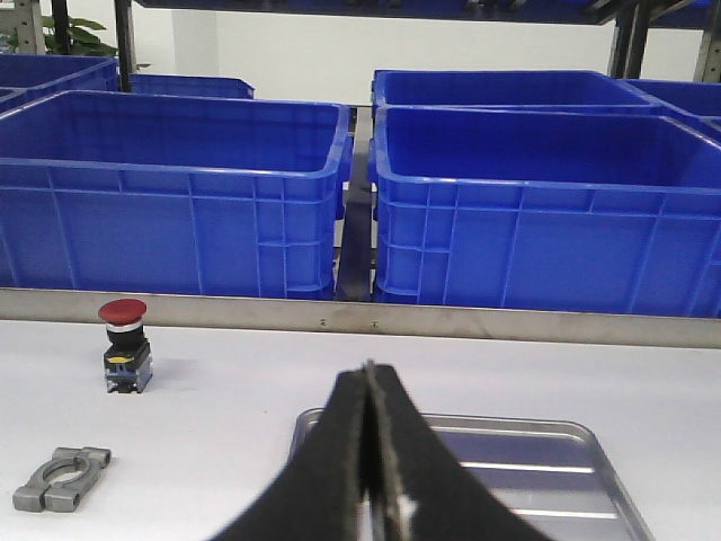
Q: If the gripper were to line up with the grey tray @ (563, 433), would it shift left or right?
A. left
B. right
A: B.
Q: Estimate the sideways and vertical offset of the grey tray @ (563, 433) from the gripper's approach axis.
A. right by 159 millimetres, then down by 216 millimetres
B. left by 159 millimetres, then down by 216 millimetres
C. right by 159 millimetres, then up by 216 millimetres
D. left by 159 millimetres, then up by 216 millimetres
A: A.
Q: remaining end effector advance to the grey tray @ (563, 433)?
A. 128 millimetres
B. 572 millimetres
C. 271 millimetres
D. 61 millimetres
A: C.
